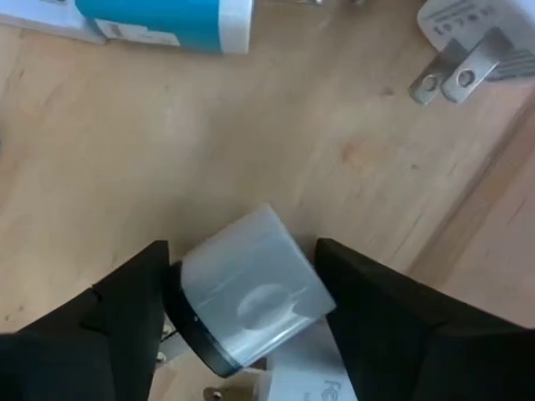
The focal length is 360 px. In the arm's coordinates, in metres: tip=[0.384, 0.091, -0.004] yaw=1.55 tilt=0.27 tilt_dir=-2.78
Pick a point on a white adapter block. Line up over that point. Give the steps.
White adapter block: at (252, 292)
Spot straight below the gripper: (250, 258)
Offset right in the image ≈ 0.001 m
Offset up in the image ≈ -0.002 m
Image right, in the arm's axes = (cos(yaw), sin(yaw)) = (cos(1.55), sin(1.55)) = (0.021, 1.000)
Image up, in the arm's axes = (-sin(yaw), cos(yaw)) = (-1.000, 0.021)
Move = offset right × image right + offset up × image up = 0.001 × (0.021, 1.000) + (-0.002) × (-1.000, 0.021) = (0.002, 0.001) m
New position = tip + move = (0.384, 0.091) + (0.002, 0.001) = (0.386, 0.092) m
Distance to move = √(0.002² + 0.001²) = 0.002 m
Already lined up (within 0.02 m)? 0.002 < 0.02, so yes
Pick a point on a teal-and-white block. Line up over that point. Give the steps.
Teal-and-white block: at (167, 22)
Spot straight below the gripper: (250, 258)
Offset right in the image ≈ -0.019 m
Offset up in the image ≈ 0.061 m
Image right, in the arm's axes = (cos(yaw), sin(yaw)) = (cos(1.55), sin(1.55)) = (0.021, 1.000)
Image up, in the arm's axes = (-sin(yaw), cos(yaw)) = (-1.000, 0.021)
Move = offset right × image right + offset up × image up = -0.019 × (0.021, 1.000) + 0.061 × (-1.000, 0.021) = (-0.061, -0.018) m
New position = tip + move = (0.384, 0.091) + (-0.061, -0.018) = (0.323, 0.073) m
Distance to move = √((-0.061)² + (-0.018)²) = 0.064 m
Already lined up (within 0.02 m)? 0.064 ≥ 0.02, so no
